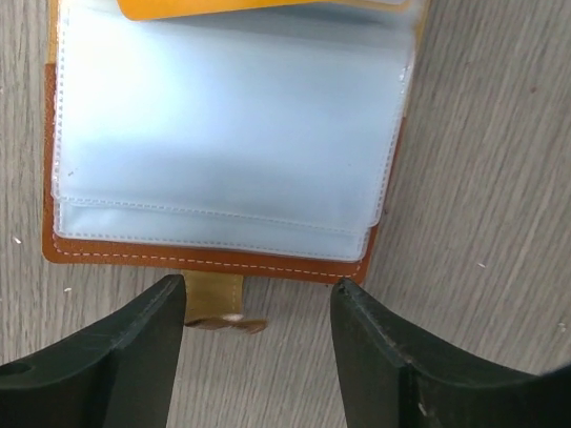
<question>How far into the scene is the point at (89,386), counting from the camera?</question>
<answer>6.7 centimeters</answer>
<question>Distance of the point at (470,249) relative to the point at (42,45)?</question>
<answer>15.3 centimeters</answer>
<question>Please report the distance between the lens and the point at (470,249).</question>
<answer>16.5 centimeters</answer>
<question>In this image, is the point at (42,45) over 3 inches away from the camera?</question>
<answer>Yes</answer>
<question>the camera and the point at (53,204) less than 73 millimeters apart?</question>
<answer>No</answer>
